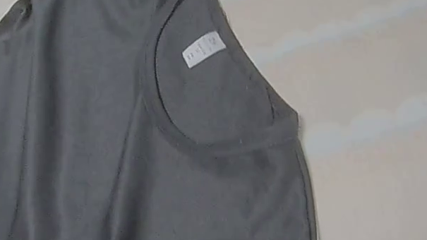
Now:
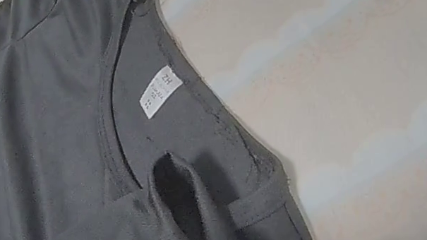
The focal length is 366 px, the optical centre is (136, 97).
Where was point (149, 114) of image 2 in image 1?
[189, 64]
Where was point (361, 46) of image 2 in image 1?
[372, 53]
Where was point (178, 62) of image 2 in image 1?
[224, 31]
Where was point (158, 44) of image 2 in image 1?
[210, 15]
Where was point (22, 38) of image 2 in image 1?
out of view
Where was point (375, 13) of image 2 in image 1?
[387, 34]
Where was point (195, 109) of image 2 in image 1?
[232, 68]
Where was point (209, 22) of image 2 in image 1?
[258, 10]
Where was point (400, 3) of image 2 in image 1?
[407, 33]
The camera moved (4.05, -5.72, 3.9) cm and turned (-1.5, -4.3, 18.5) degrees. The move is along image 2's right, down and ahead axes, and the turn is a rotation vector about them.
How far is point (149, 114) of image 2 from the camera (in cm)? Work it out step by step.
Match in image 1: (189, 64)
Lens distortion: small
With the camera's turn undone = (189, 64) rotated by (1.5, 4.3, -18.5) degrees = (202, 34)
Disparity in y = 34 − 114 = -80 px
Pixels from centre = 34 − 97 = -63 px
Depth = (focal length × move down − pixels from centre × move ahead) / disparity = (366 × (-5.72) − (-63) × 3.9) / (-80) = (-2093.52 − (-245.7)) / (-80) = -1847.82 / (-80) = 23.1 cm
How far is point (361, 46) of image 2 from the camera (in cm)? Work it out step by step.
Match in image 1: (372, 53)
Lens distortion: too large to triangulate
Depth by eye ≈ 15.3 cm
